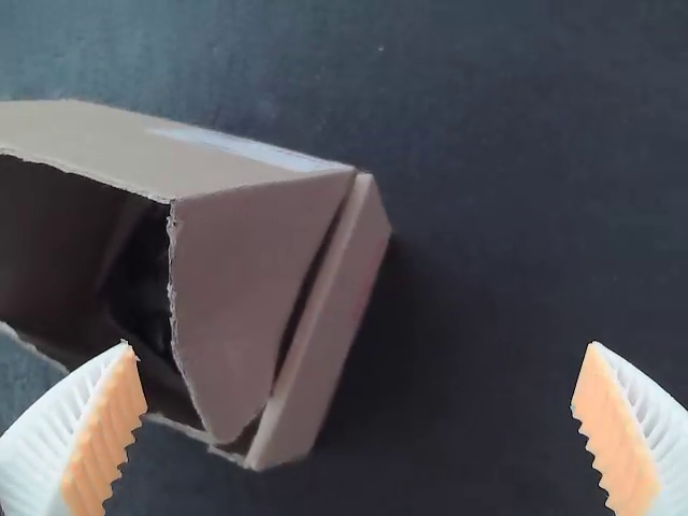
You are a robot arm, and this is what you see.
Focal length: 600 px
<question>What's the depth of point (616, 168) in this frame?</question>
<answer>12.1 inches</answer>
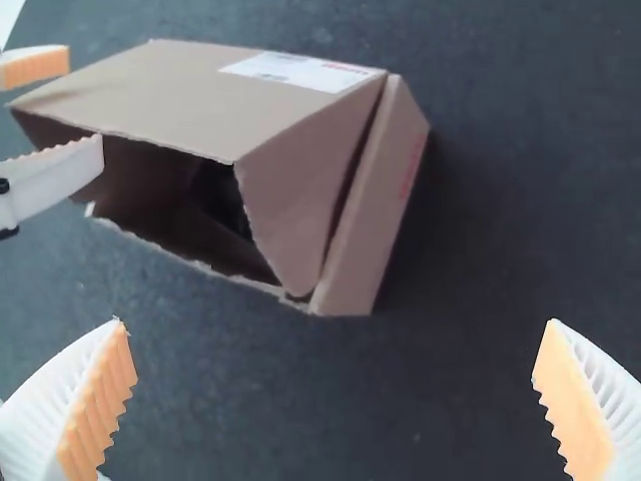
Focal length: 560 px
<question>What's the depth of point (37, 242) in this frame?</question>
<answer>18.5 inches</answer>
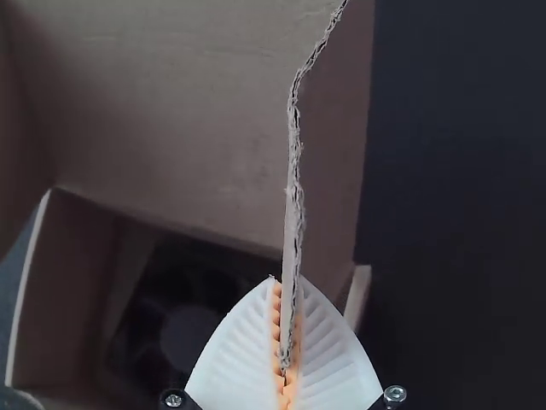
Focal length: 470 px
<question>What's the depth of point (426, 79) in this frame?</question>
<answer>11.8 inches</answer>
